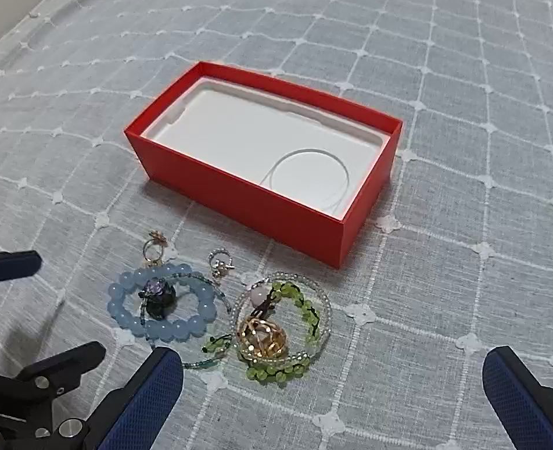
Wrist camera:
* **estimated depth of the spot at column 320, row 261:** 233 millimetres.
* **estimated depth of the spot at column 494, row 378:** 85 millimetres.
* **estimated depth of the spot at column 329, row 11:** 421 millimetres.
